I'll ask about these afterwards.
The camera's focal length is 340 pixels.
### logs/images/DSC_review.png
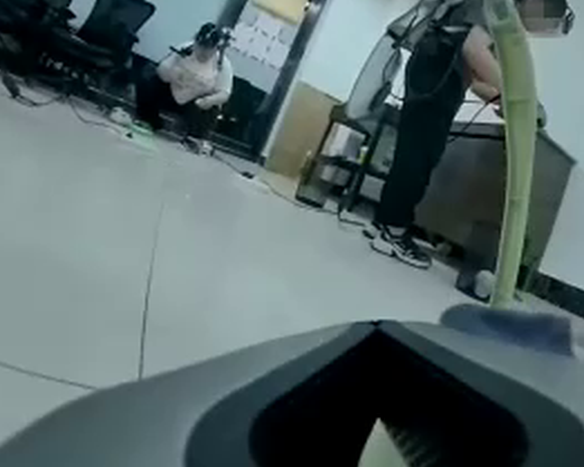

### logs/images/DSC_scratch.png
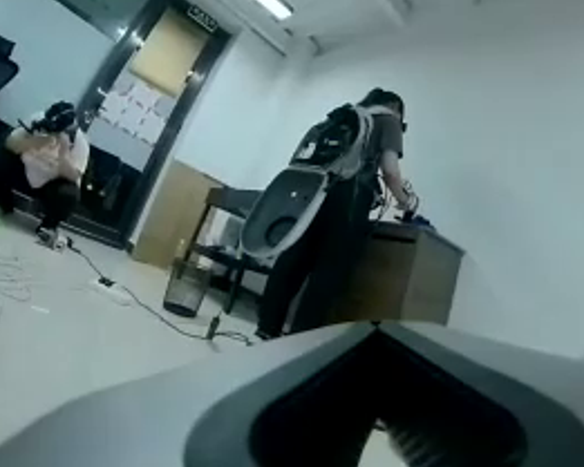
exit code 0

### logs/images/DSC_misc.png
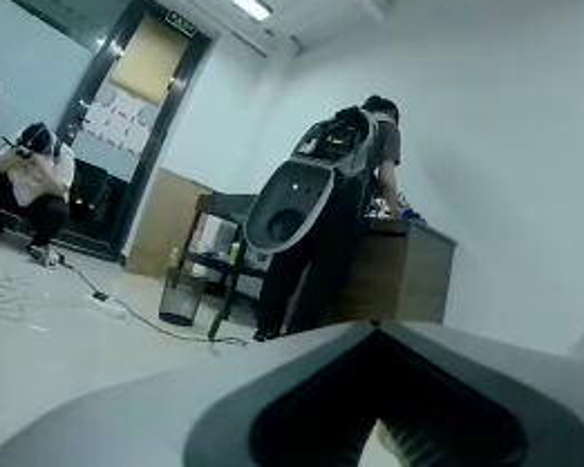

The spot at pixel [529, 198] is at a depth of 140.7 centimeters.
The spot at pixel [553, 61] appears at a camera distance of 137.2 centimeters.
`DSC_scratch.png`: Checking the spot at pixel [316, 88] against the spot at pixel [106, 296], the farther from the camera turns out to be the spot at pixel [316, 88].
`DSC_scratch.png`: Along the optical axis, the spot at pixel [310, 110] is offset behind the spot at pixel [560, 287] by 192.2 centimeters.
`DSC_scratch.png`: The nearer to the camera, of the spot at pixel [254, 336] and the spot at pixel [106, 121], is the spot at pixel [254, 336].
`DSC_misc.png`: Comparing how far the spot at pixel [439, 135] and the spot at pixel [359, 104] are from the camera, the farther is the spot at pixel [359, 104].
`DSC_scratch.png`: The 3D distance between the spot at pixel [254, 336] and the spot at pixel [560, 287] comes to 150.3 centimeters.
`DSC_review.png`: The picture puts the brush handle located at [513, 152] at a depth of 19.3 centimeters.
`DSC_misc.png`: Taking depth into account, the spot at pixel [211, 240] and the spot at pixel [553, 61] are 295.3 centimeters apart.
